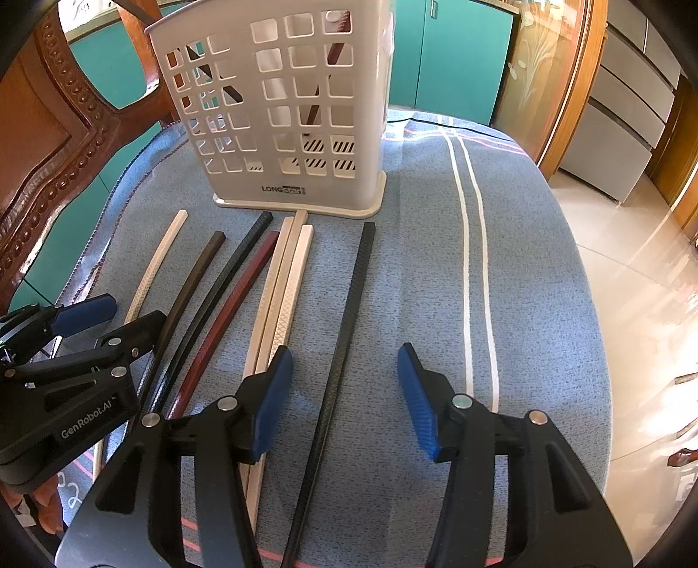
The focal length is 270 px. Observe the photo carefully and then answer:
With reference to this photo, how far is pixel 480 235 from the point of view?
0.164 meters

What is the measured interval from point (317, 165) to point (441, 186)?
9.9 centimetres

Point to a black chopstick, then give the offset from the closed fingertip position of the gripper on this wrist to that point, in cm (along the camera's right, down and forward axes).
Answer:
(349, 333), offset (0.1, -1.1, 0.7)

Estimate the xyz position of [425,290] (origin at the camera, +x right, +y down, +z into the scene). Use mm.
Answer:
(46, 4, 149)

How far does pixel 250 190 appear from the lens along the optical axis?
0.186 m

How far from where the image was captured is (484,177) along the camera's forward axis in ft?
0.632

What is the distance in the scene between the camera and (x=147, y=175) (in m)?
0.206

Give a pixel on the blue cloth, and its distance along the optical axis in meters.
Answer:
(536, 280), 0.143 meters

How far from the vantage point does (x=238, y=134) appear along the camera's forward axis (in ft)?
0.469

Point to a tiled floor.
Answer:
(641, 306)

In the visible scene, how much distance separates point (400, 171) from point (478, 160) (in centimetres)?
7.8

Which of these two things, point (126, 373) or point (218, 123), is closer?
point (126, 373)

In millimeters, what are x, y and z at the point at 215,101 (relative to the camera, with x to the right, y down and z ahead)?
(-81, -115, 125)

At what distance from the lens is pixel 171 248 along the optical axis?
177 millimetres

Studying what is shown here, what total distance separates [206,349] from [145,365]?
50 mm

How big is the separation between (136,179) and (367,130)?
0.827 ft

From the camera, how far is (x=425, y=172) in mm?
202

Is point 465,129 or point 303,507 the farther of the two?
point 465,129

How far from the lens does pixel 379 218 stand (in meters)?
0.180

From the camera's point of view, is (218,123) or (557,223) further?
(557,223)
